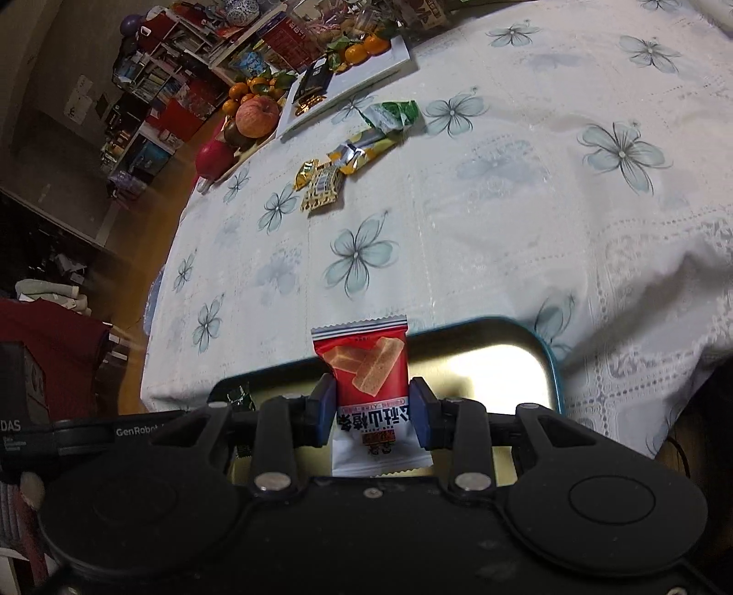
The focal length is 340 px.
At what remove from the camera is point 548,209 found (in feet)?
0.731

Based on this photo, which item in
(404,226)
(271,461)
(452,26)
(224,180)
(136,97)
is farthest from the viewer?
(136,97)

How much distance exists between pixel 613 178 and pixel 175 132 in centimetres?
335.7

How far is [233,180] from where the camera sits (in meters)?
0.570

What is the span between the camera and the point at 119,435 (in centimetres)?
13.2

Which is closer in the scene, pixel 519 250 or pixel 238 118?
pixel 519 250

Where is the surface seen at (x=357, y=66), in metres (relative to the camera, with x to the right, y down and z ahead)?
(-0.032, -0.403, 0.490)

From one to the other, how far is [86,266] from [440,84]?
5.309 m

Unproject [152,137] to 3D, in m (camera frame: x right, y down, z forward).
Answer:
(-2.124, -1.542, 2.473)

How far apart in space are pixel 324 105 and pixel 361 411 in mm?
466

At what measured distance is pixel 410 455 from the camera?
5.02 inches

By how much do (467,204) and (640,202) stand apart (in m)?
0.140

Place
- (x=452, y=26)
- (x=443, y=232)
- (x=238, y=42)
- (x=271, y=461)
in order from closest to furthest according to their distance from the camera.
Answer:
(x=271, y=461) < (x=443, y=232) < (x=452, y=26) < (x=238, y=42)

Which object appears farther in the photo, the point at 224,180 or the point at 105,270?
the point at 105,270

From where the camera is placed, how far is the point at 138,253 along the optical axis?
7.285 ft

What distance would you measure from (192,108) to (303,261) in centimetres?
287.8

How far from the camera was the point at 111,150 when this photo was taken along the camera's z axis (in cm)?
247.9

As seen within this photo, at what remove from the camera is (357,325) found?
0.497 ft

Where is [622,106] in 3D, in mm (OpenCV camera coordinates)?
(219, -172, 208)

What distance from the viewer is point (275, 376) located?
0.285 metres

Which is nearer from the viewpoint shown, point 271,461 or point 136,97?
point 271,461

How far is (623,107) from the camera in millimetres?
207

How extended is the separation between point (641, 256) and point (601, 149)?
103 millimetres
